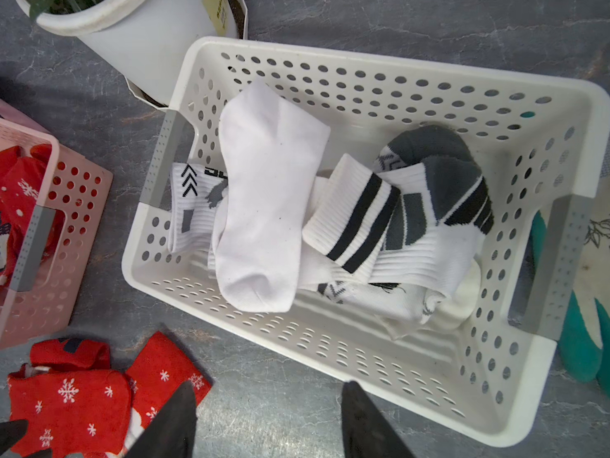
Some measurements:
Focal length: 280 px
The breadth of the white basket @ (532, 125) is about 207 millimeters.
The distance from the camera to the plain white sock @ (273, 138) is 226 millimeters.
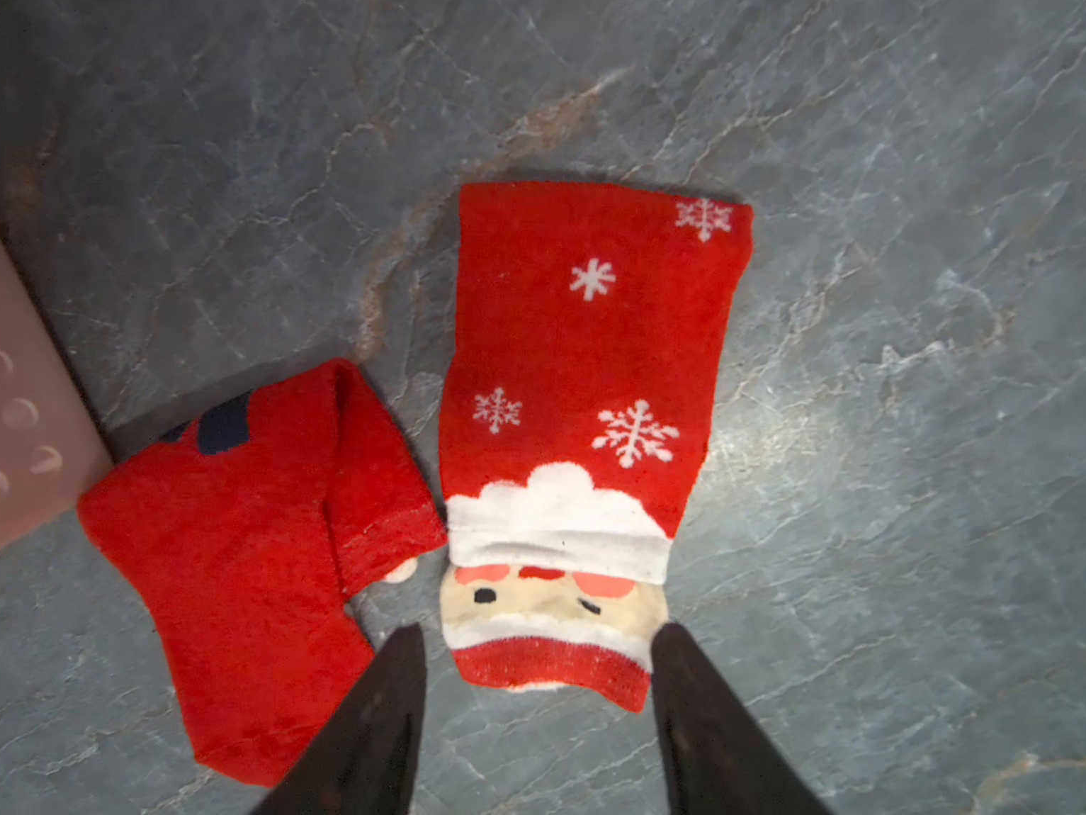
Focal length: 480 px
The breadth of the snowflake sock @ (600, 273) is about 82 millimeters.
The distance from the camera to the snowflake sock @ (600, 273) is 134 millimeters.
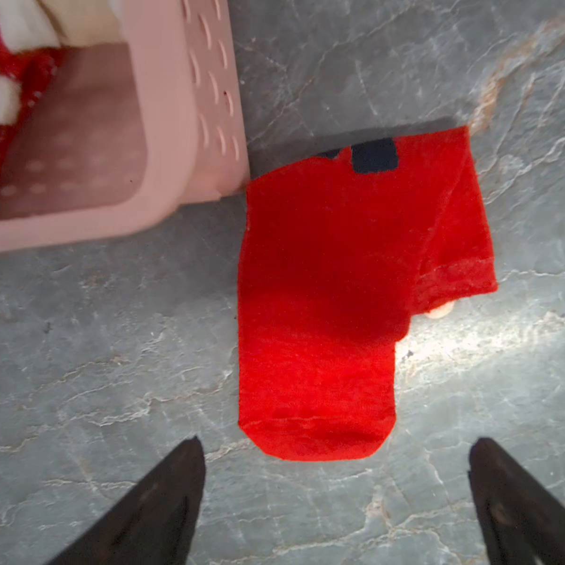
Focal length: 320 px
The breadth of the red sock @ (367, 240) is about 107 millimeters.
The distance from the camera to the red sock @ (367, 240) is 132 millimeters.
